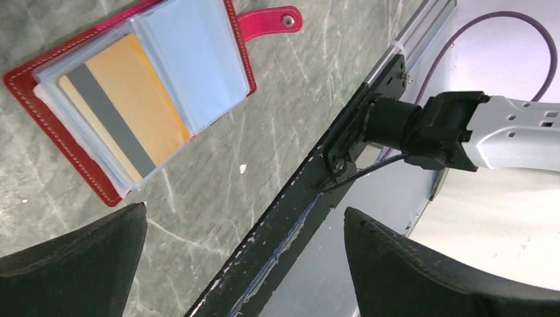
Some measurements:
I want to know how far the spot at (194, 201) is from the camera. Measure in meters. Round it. 0.30 m
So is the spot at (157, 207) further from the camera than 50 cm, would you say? no
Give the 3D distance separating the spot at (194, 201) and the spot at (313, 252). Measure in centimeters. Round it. 26 cm
